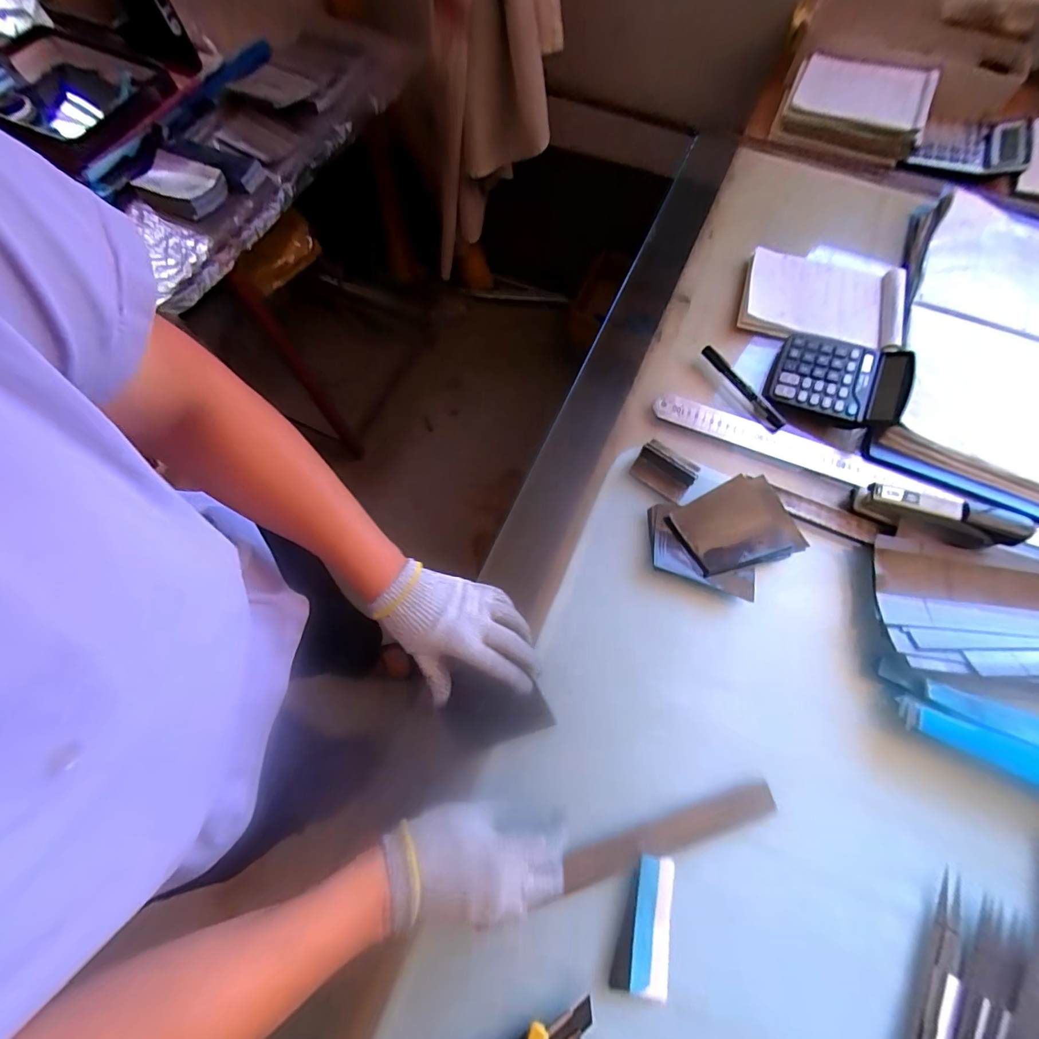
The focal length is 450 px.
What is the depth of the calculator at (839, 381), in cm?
56.8
